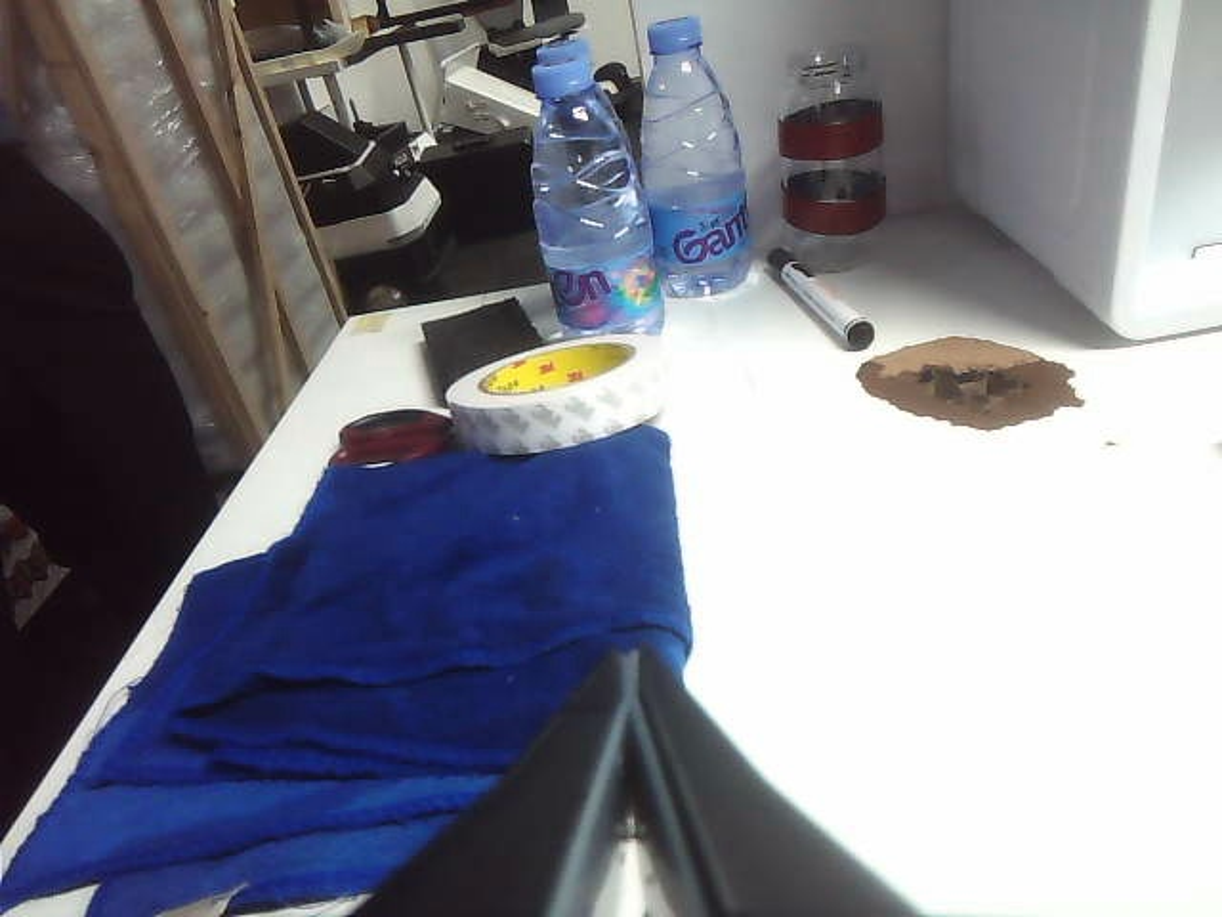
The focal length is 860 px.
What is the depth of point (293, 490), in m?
0.481
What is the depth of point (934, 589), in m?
0.325
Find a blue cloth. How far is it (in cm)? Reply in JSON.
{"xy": [350, 679], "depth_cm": 32.8}
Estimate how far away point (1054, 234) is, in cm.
48.3
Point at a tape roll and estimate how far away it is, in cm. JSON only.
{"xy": [566, 392], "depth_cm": 41.6}
